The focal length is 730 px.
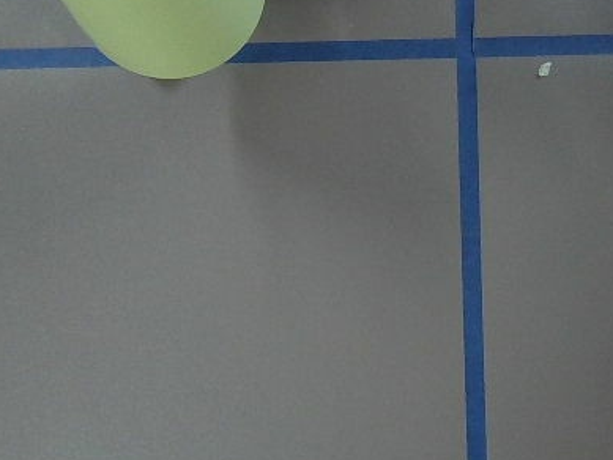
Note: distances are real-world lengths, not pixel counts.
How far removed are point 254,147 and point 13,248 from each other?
0.13 metres

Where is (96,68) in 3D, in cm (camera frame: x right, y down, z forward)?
(-10.3, -8.0, 37.7)

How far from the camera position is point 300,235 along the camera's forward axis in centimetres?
37.0

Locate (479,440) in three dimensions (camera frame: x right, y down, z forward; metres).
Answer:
(0.088, 0.107, 0.363)

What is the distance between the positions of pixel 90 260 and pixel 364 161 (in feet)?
0.48

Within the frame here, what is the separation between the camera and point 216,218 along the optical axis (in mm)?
373

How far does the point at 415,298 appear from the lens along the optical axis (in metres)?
0.37

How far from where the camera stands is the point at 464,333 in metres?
0.36

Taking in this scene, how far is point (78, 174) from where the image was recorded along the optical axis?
37.7 centimetres

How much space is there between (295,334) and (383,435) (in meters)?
0.07

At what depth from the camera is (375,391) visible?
36.7cm

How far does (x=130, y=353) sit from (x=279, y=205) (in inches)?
4.16

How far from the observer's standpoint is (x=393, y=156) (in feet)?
1.20

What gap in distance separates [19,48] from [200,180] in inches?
4.34

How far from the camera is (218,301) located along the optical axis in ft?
1.22

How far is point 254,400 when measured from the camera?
0.37 metres

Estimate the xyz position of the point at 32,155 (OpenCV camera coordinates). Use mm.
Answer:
(-135, -37, 379)

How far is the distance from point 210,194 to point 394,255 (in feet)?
0.32
